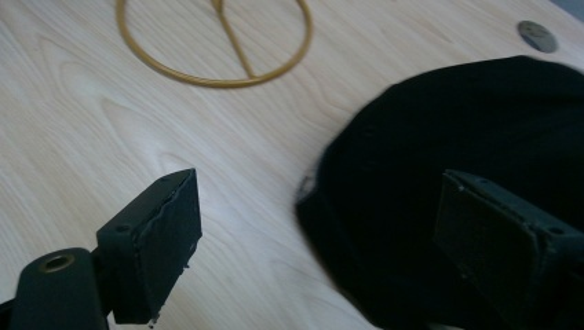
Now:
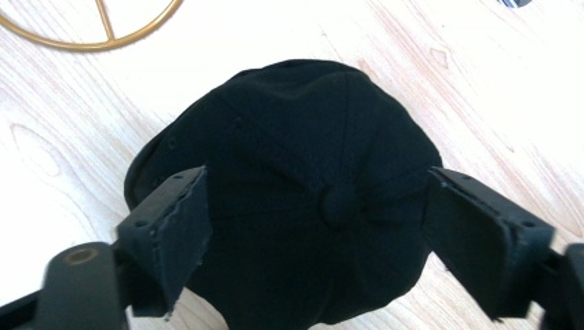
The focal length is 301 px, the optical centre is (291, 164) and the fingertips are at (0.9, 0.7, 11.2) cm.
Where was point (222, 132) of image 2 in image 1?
[462, 88]
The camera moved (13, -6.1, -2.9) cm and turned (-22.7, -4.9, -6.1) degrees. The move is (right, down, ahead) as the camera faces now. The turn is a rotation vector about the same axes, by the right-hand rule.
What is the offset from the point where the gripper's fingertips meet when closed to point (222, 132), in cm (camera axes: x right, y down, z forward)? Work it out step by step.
Match in image 1: (462, 88)
Lens distortion: small
With the camera's turn undone = (462, 88) rotated by (22.7, 4.9, 6.1) degrees = (555, -44)
Parallax in x = 555 - 222 = 333 px
Pixels from centre = 555 - 291 = 264 px
Depth = (focal length * move right - pixels from centre * move ahead) / parallax = (301 * 13 - 264 * (-2.9)) / 333 = (3913 - (-765.6)) / 333 = 4678.6 / 333 = 14.0 cm
Right of the camera = (x - centre x) * depth / focal length = (222 - 291) * 14.0 / 301 = -3.2 cm
Down from the camera = (y - centre y) * depth / focal length = (132 - 164) * 14.0 / 301 = -1.5 cm
From the fingertips = (right, down, depth) - fingertips = (-3.2, -1.5, 14.0) - (0.9, 0.7, 11.2) = (-4.1, -2.2, 2.8) cm
Between the fingers? no
